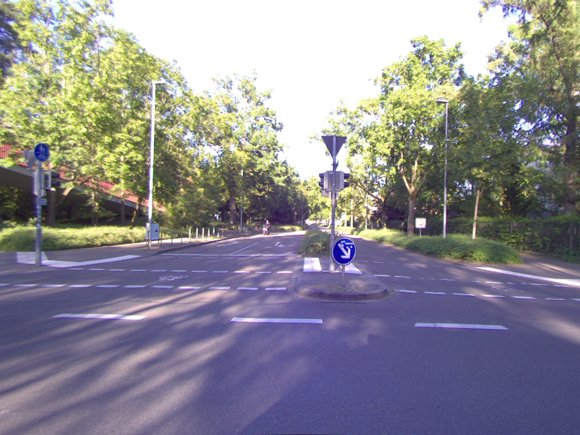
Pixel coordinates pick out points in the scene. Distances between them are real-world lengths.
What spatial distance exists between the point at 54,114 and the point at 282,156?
38165 millimetres

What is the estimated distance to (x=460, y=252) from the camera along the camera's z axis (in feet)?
54.5

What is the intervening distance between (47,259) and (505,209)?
28430mm

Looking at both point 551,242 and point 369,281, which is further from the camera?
point 551,242

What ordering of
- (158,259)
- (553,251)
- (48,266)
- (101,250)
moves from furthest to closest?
(553,251) > (101,250) > (158,259) > (48,266)

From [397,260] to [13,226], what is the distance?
1682 cm

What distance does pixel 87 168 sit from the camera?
810 inches

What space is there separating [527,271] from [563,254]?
5369mm

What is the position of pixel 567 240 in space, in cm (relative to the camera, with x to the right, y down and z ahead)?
(1297, 104, 1609)

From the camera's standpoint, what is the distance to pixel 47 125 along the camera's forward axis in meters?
18.6

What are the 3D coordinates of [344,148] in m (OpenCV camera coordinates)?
(4.49, -5.38, 28.95)

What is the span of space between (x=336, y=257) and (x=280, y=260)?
5.32 metres

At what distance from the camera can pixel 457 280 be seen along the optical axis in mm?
10259

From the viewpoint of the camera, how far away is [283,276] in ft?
32.2

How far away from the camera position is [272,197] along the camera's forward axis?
6766cm

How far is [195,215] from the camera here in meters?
35.5

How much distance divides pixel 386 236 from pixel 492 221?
28.5 feet

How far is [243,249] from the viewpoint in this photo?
59.3 ft

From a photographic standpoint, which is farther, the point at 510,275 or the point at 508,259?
the point at 508,259

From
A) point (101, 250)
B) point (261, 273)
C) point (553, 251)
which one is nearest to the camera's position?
point (261, 273)

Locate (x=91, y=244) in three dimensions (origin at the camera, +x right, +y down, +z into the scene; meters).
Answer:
(-9.26, 1.23, 17.18)

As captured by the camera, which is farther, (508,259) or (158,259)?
(508,259)

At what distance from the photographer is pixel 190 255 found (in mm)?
14869
